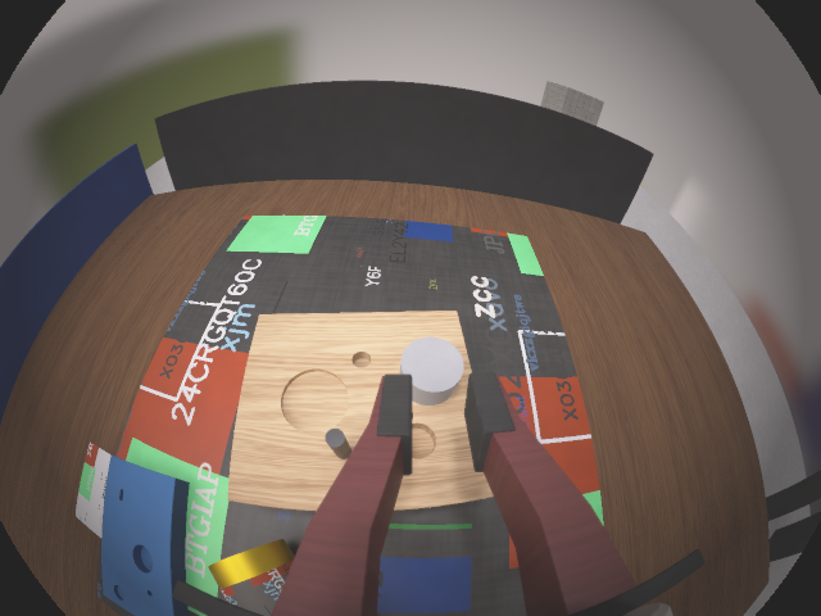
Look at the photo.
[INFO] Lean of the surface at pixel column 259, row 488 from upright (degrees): 90
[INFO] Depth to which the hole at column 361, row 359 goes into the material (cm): 1
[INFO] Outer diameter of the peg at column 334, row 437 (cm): 1
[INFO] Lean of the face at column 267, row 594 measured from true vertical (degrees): 68
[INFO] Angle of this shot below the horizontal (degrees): 49
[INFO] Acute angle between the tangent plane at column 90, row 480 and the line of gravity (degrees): 90
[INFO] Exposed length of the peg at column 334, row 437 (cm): 3
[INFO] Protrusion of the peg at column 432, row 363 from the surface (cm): 2
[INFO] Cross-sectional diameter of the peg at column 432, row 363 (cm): 4
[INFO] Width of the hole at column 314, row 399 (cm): 4
